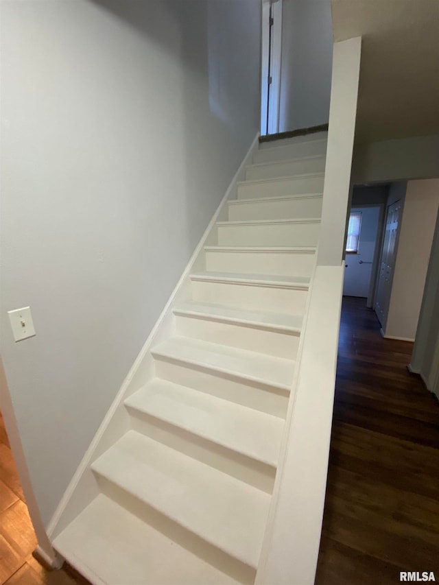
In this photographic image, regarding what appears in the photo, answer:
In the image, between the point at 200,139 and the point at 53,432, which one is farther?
the point at 200,139

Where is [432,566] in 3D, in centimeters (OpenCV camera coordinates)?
(97, 124, 117)

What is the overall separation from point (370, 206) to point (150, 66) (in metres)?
4.54

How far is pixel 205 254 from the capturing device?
2.08 metres

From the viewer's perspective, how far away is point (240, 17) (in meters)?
2.37

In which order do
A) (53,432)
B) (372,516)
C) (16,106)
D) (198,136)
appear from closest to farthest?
1. (16,106)
2. (53,432)
3. (372,516)
4. (198,136)

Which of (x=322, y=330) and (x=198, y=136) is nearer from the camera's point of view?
(x=322, y=330)

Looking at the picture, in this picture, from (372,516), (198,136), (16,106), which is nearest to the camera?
(16,106)

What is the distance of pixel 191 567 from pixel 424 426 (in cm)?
198

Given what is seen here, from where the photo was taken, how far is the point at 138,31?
137 centimetres

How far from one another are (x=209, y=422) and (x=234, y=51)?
3.08m

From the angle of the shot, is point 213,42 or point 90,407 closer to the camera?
point 90,407

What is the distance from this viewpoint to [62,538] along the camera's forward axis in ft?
3.70

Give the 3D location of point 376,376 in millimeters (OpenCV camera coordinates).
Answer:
(1656, 887, 2703)

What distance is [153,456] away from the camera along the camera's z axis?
4.33ft

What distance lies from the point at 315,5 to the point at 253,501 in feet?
17.1

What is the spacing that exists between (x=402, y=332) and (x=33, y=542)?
4.25 m

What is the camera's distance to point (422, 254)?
132 inches

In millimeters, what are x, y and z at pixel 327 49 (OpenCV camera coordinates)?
(1396, -3137, 3320)

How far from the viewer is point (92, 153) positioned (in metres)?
1.19

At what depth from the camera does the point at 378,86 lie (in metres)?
1.56

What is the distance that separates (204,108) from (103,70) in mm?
971

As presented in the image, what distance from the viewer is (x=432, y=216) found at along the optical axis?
3209 mm
